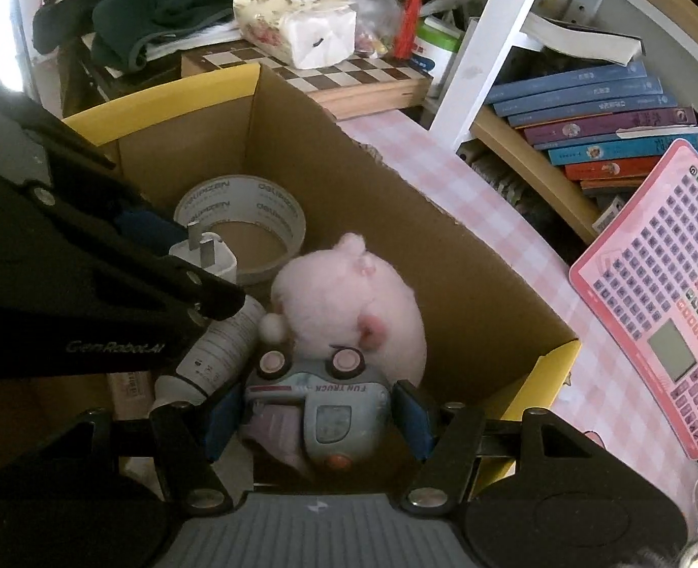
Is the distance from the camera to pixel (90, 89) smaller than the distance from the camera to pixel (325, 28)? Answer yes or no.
no
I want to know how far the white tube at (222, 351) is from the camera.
16.6 centimeters
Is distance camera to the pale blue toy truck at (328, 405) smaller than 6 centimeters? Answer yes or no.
no
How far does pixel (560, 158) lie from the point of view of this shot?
40.7 centimeters
